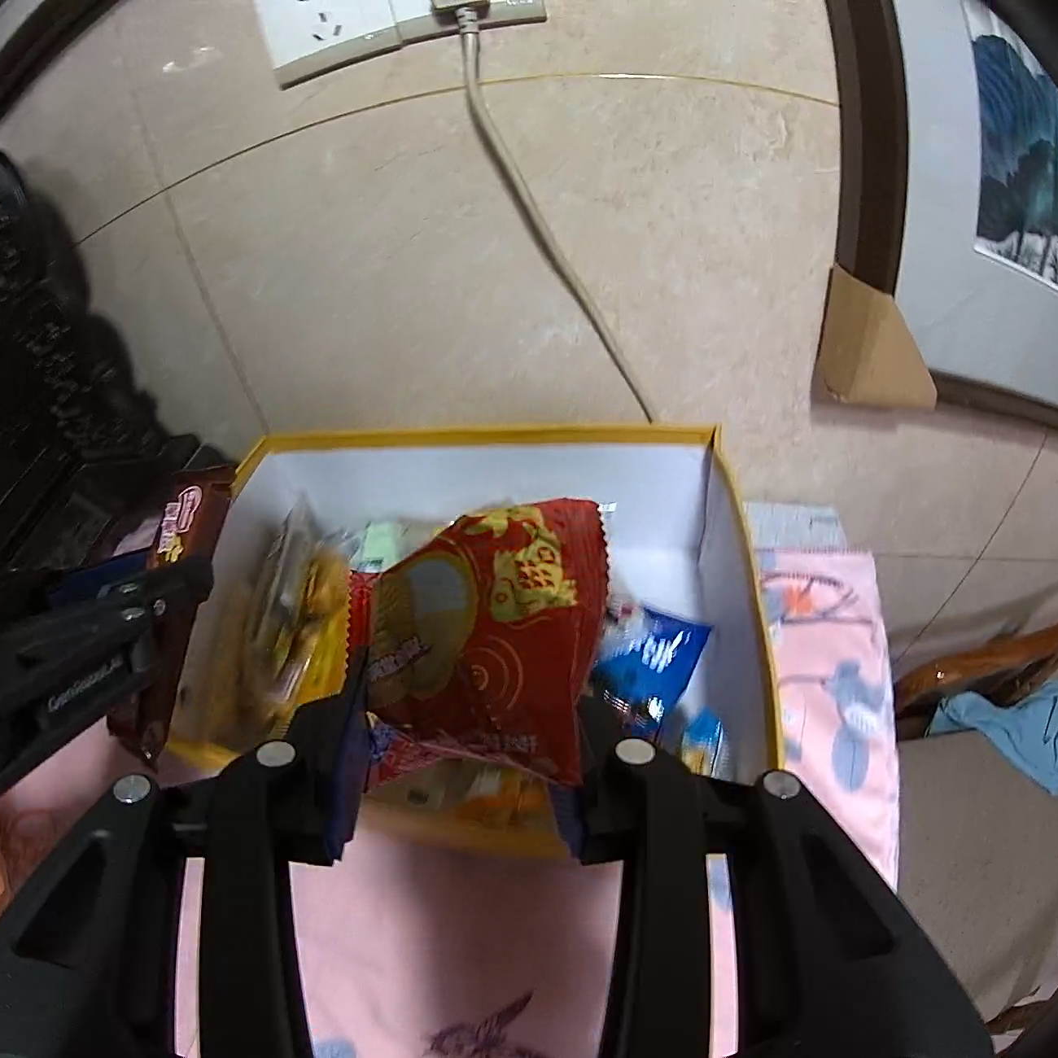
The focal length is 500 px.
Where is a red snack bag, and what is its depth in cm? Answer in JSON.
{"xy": [486, 627], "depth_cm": 8.9}
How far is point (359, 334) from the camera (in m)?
0.36
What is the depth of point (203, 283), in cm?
34.1
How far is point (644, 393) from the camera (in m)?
0.34
